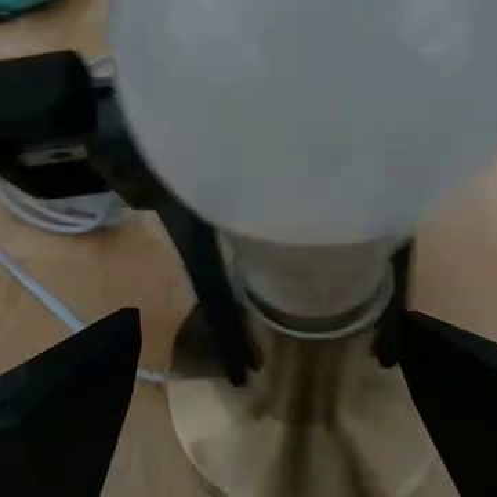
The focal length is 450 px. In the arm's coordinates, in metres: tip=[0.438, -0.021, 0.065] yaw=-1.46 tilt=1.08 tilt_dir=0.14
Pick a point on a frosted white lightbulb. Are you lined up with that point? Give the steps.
Frosted white lightbulb: at (319, 109)
Going straight down, the gripper lands at: (264, 413)
Gap right in the picture ≈ 0.005 m
Gap up in the picture ≈ -0.006 m, ignoring height (the point only appears above the landing spot because of the viewpoint)
Picture right, in the arm's axes = (cos(yaw), sin(yaw)) = (cos(-1.46), sin(-1.46)) = (0.111, -0.994)
Picture up, in the arm's axes = (-sin(yaw), cos(yaw)) = (0.994, 0.111)
Move = gap right * picture right + gap up * picture up = 0.005 * (0.111, -0.994) + (-0.006) * (0.994, 0.111) = (-0.005, -0.006) m
New position = tip + move = (0.438, -0.021) + (-0.005, -0.006) = (0.433, -0.027) m
Length of the move = sqrt((-0.005)^2 + (-0.006)^2) = 0.008 m
Lined up (within 0.02 m)? 0.008 < 0.02, so yes
